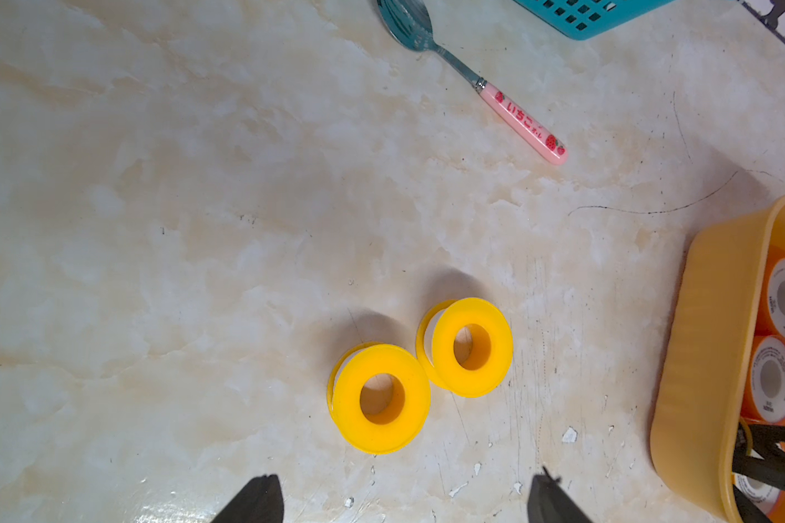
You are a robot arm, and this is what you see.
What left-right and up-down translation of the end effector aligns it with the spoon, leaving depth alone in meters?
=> right 0.00 m; up 0.13 m
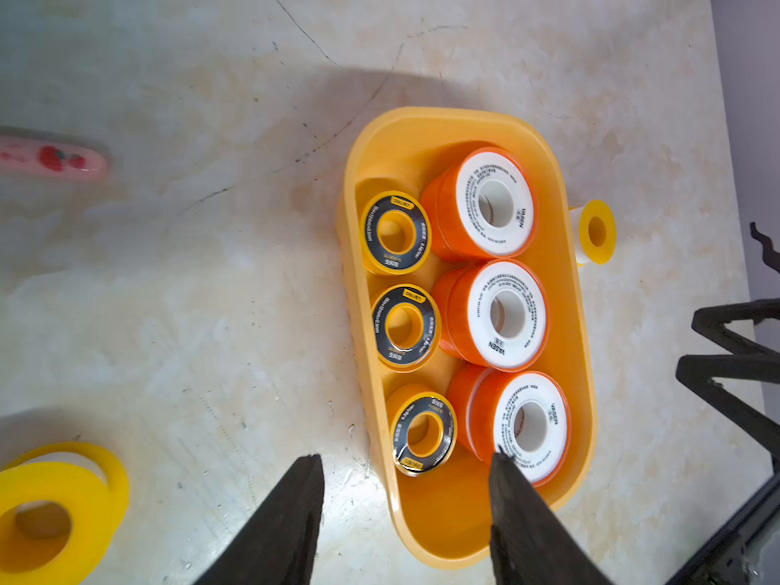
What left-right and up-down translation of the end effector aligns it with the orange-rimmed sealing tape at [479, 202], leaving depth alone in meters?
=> right 0.06 m; up 0.03 m
